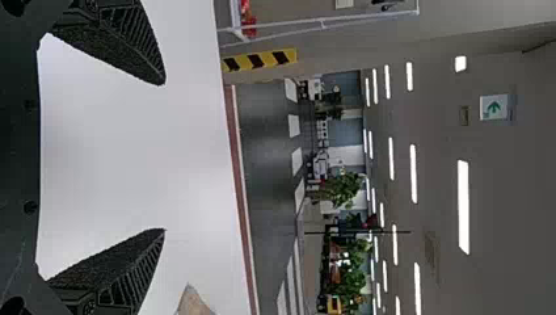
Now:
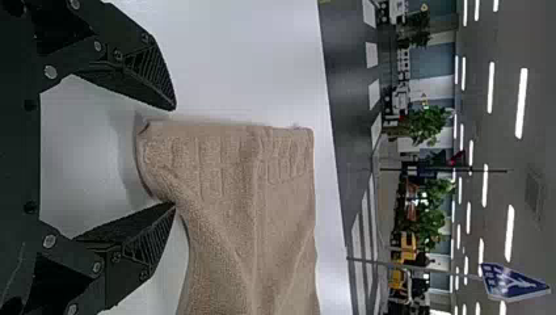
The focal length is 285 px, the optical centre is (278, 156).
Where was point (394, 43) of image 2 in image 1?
[313, 116]
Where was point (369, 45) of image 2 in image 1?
[291, 117]
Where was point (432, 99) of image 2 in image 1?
[347, 164]
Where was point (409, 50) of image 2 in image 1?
[327, 122]
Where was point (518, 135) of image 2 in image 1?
[414, 200]
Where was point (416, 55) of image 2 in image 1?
[332, 126]
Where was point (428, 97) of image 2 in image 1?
[344, 163]
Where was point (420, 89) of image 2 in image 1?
[337, 156]
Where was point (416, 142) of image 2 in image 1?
[336, 205]
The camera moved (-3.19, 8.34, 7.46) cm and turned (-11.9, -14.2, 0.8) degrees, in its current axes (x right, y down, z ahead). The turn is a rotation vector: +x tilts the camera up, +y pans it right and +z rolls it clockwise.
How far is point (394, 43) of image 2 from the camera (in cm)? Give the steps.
In image 1: (313, 116)
Lens distortion: small
Without the rotation = (313, 116) rotated by (11.9, 14.2, -0.8) degrees = (392, 47)
Shift in y = 47 - 43 = 4 px, too small to triangulate
Depth by eye: about 732.2 cm
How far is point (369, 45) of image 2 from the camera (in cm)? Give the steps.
In image 1: (291, 117)
Lens distortion: small
Without the rotation = (291, 117) rotated by (11.9, 14.2, -0.8) degrees = (366, 50)
Shift in y = 50 - 45 = 5 px, too small to triangulate
Depth by eye: about 578.7 cm
